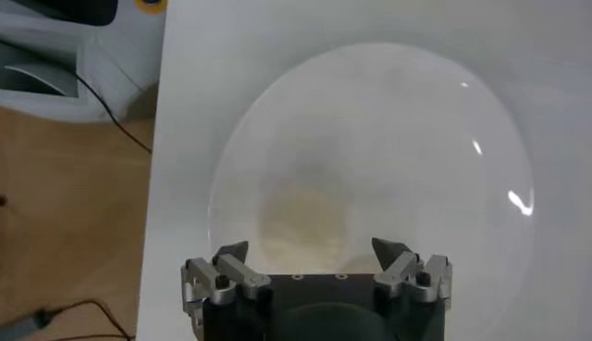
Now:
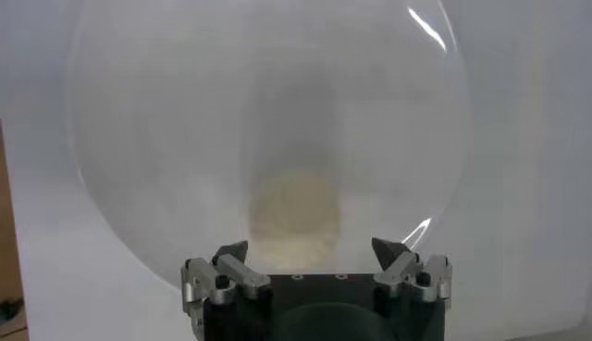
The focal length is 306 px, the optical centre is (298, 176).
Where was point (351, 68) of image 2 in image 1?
[432, 176]
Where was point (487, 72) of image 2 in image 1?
[549, 186]
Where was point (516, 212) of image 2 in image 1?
[570, 316]
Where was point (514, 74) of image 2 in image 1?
[574, 190]
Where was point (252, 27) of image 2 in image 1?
[356, 138]
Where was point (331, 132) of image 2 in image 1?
[409, 228]
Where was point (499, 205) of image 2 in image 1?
[552, 307]
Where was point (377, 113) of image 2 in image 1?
[450, 216]
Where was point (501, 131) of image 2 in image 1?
[559, 239]
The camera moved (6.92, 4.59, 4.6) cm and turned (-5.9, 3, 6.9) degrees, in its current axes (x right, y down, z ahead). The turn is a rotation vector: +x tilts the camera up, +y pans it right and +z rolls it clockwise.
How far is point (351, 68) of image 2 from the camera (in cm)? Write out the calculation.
Match in image 1: (432, 176)
Lens distortion: small
Corrected for the turn = (432, 176) rotated by (5.9, -3, -6.9) degrees = (411, 130)
Parallax in y = 130 − 68 = 62 px
Pixels from centre = 130 − 176 = -46 px
Depth = (focal length × move down − pixels from centre × move ahead) / parallax = (306 × 4.59 − (-46) × 4.6) / 62 = (1404.54 − (-211.6)) / 62 = 1616.14 / 62 = 26.1 cm
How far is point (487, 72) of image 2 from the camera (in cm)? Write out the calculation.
Match in image 1: (549, 186)
Lens distortion: small
Corrected for the turn = (549, 186) rotated by (5.9, -3, -6.9) degrees = (522, 126)
Parallax in y = 126 − 72 = 54 px
Pixels from centre = 126 − 176 = -50 px
Depth = (focal length × move down − pixels from centre × move ahead) / parallax = (306 × 4.59 − (-50) × 4.6) / 54 = (1404.54 − (-230)) / 54 = 1634.54 / 54 = 30.3 cm
